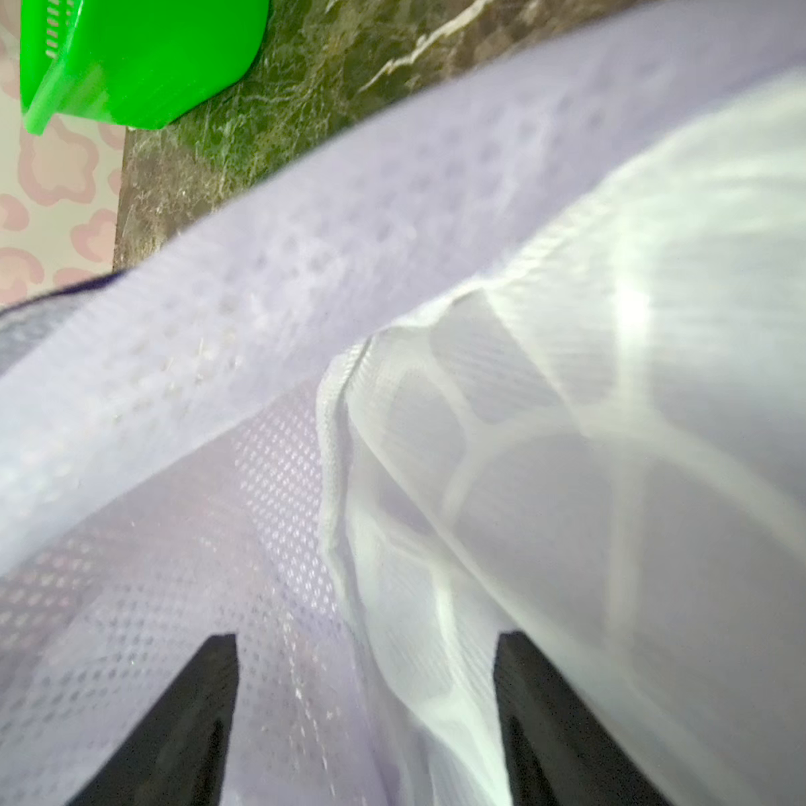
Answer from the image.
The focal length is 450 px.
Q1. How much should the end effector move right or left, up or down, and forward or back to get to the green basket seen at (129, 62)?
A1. left by 0.124m, up by 0.133m, forward by 0.225m

